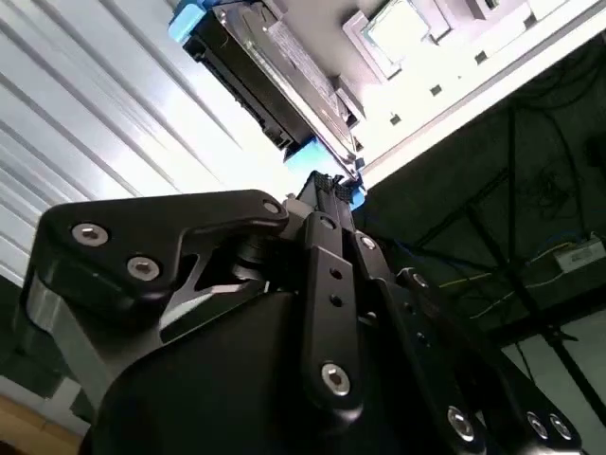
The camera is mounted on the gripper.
pixel column 270, row 67 compared to pixel column 356, row 248, nearer - Pixel column 356, row 248.
pixel column 155, row 188 compared to the disk @ column 266, row 75, nearer - The disk @ column 266, row 75.
pixel column 134, row 107 compared to pixel column 449, row 310, nearer - Pixel column 449, row 310.
pixel column 443, row 386 compared to pixel column 501, row 299, nearer - Pixel column 443, row 386.
pixel column 134, row 107 / the disk @ column 266, row 75 distance - 20.8 centimeters.
estimated 3D distance, pixel column 155, row 188 to pixel column 501, row 299 - 149.1 centimeters.
